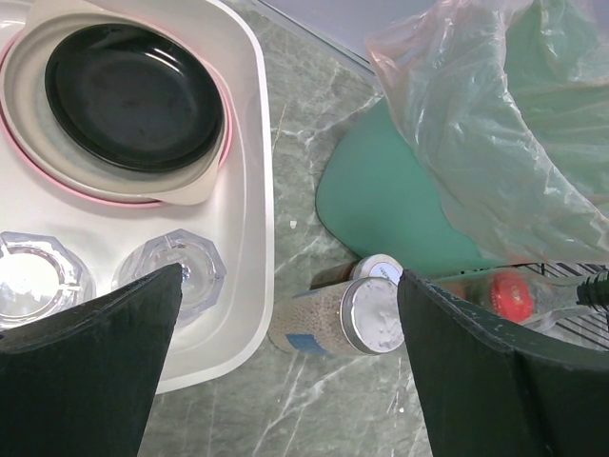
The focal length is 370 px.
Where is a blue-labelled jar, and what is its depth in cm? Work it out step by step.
Position in the image: (328, 319)
Edge pixels: (329, 285), (338, 354)
Span in pixels = sqrt((338 - 329)**2 + (354 - 285)**2) = 70 px
True span ~ 5.5 cm
Distance from the camera = focal length * true span / span in pixels = 370 * 5.5 / 70 = 29.1 cm
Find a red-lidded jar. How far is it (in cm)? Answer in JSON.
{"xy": [509, 293], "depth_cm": 37.6}
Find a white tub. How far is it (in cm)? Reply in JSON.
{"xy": [249, 190], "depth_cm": 36.0}
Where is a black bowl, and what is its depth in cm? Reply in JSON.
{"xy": [133, 95], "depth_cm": 34.8}
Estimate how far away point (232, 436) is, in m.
0.34
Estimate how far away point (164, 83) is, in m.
0.36
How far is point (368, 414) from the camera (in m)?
0.42
